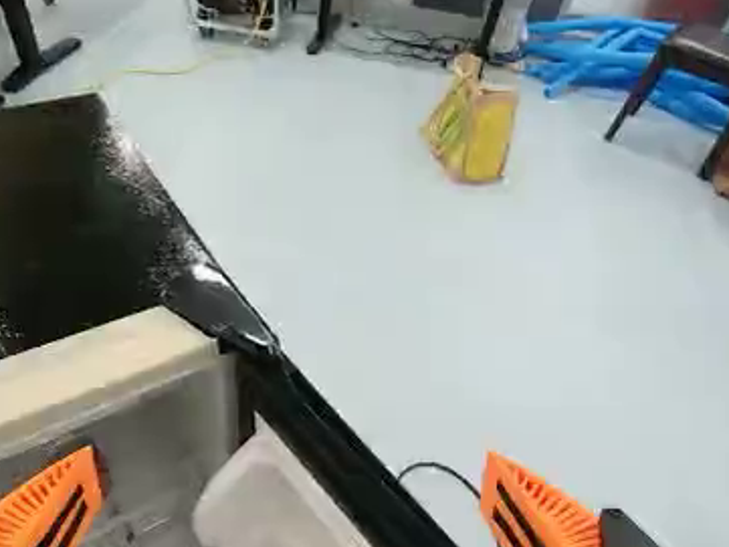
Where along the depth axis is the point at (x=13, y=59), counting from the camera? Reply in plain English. Maybe 7.7 ft.
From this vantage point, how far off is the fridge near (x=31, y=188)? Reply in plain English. Roughly 1.4 ft from the viewpoint.
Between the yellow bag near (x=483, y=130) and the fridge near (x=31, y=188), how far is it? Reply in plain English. 6.2 ft
